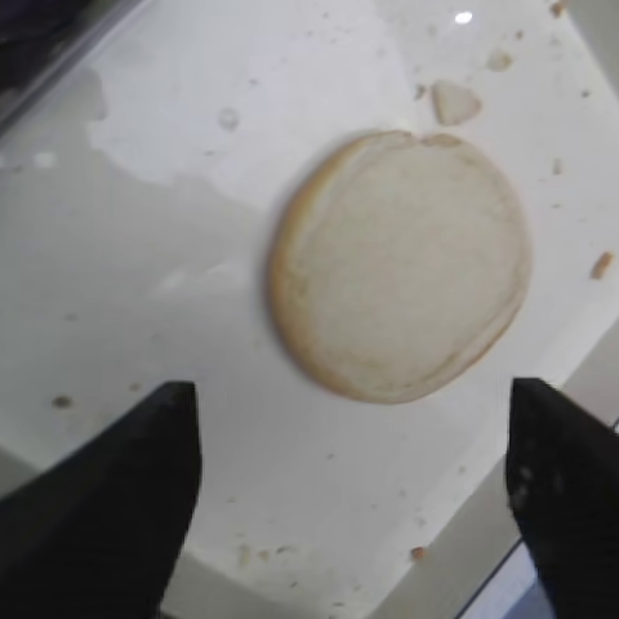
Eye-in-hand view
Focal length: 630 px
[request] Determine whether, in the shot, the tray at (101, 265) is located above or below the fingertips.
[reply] above
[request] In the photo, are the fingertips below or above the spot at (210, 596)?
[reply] above
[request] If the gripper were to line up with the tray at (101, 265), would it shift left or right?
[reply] left
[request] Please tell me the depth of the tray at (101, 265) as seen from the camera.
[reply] 17.9 cm
